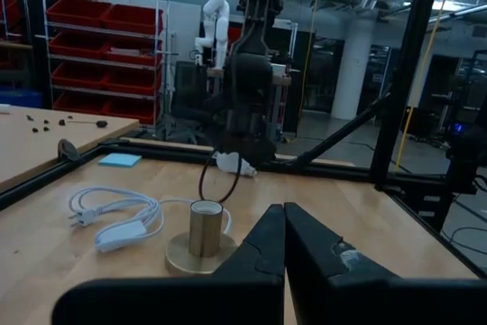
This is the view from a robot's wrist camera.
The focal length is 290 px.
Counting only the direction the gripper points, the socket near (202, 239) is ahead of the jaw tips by 0.228 m.
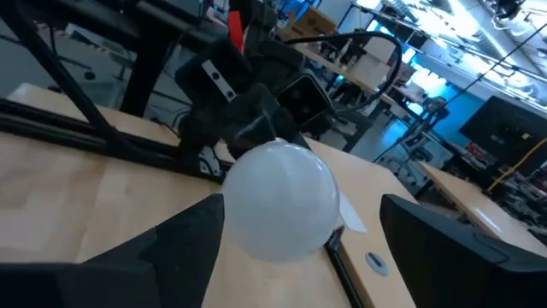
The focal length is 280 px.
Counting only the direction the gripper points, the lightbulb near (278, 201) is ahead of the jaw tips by 0.030 m.
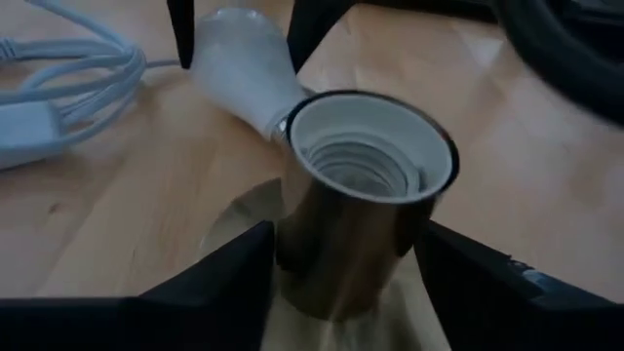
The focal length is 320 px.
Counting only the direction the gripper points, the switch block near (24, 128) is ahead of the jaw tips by 0.049 m.
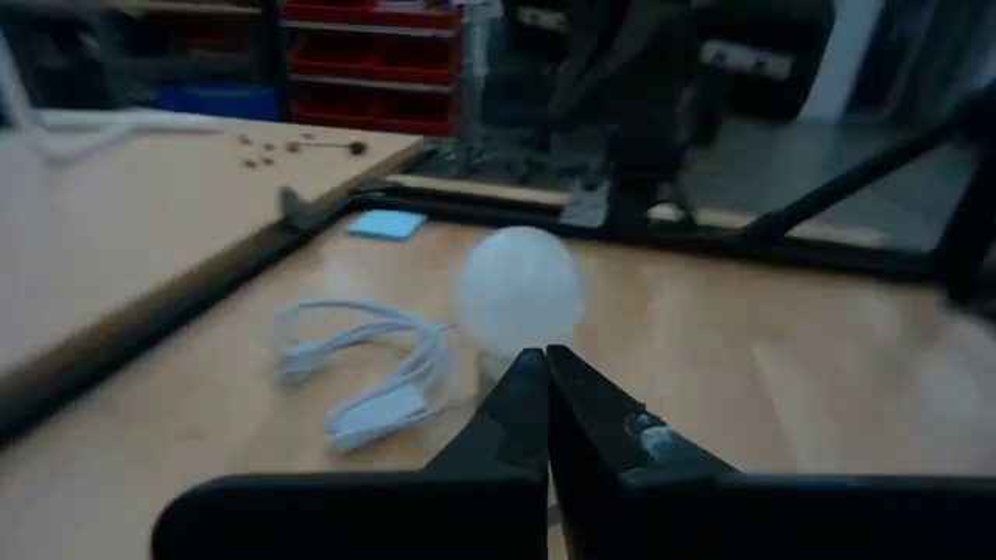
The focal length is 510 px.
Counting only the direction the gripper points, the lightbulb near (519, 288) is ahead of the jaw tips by 0.117 m.
